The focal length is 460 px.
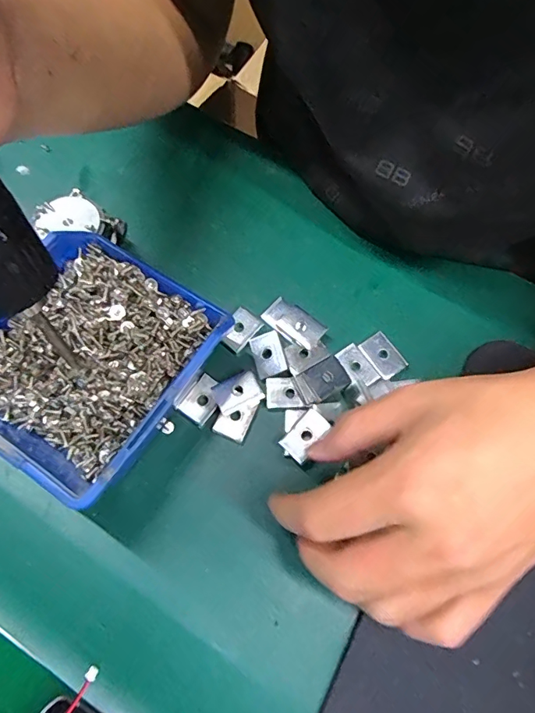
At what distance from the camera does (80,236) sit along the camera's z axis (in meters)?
0.265

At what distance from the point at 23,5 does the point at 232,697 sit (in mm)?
308

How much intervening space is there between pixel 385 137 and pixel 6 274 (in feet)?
0.636

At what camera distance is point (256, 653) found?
0.231 m

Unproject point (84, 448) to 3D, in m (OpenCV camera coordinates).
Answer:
(-0.097, 0.049, 0.243)

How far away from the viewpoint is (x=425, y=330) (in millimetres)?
303

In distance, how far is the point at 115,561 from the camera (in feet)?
0.809

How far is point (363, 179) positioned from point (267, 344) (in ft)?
0.371

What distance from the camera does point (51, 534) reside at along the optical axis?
9.87 inches

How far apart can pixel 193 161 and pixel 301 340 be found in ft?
0.566

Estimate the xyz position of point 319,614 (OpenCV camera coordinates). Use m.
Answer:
(0.027, 0.135, 0.240)

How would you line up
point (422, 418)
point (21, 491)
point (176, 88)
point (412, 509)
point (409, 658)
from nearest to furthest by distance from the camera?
1. point (412, 509)
2. point (422, 418)
3. point (409, 658)
4. point (21, 491)
5. point (176, 88)

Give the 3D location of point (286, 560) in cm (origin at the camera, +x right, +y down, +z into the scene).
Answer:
(1.1, 11.2, 25.2)

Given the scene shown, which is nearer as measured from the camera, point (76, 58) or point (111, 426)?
point (76, 58)

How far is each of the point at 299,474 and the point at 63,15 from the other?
24.9 cm

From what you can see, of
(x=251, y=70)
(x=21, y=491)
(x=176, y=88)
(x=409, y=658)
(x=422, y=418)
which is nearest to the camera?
(x=422, y=418)

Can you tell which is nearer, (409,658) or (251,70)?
(409,658)

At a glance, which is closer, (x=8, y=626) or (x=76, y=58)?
(x=76, y=58)

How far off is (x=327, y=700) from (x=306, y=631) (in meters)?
0.031

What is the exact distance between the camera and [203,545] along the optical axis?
252 mm

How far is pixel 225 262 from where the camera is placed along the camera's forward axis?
324mm

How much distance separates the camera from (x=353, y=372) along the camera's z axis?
284 millimetres

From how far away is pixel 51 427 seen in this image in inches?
9.79
